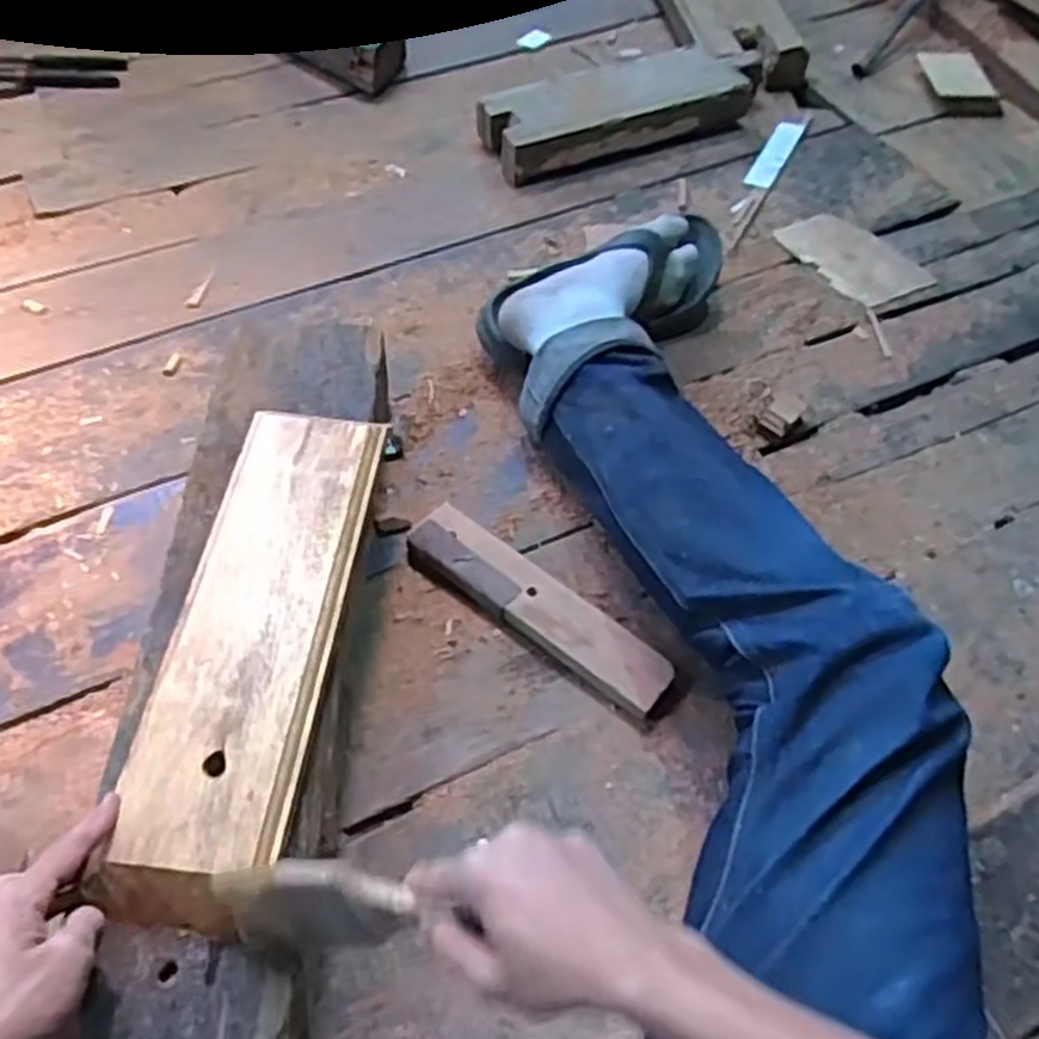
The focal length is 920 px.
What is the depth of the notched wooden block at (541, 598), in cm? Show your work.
Endpoints: (417, 525), (662, 697)
Physical span ≈ 24.7 cm
Span in pixels = √((662 - 417)² + (697 - 525)²) = 299 px
Depth = focal length · physical span / span in pixels = 920 · 24.7 / 299 = 76.0 cm
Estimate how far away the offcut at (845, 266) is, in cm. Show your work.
Endpoints: (773, 232), (935, 281)
Physical span ≈ 19.6 cm
Span in pixels = √((935 - 773)² + (281 - 232)²) = 169 px
Depth = focal length · physical span / span in pixels = 920 · 19.6 / 169 = 106.7 cm
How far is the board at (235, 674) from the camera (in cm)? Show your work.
Endpoints: (333, 418), (162, 924)
Physical span ≈ 36.1 cm
Span in pixels = √((333 - 162)² + (924 - 418)²) = 534 px
Depth = focal length · physical span / span in pixels = 920 · 36.1 / 534 = 62.2 cm
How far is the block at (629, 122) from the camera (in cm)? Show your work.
Endpoints: (484, 146), (743, 72)
Physical span ≈ 33.7 cm
Span in pixels = √((743 - 484)² + (146 - 72)²) = 269 px
Depth = focal length · physical span / span in pixels = 920 · 33.7 / 269 = 115.3 cm
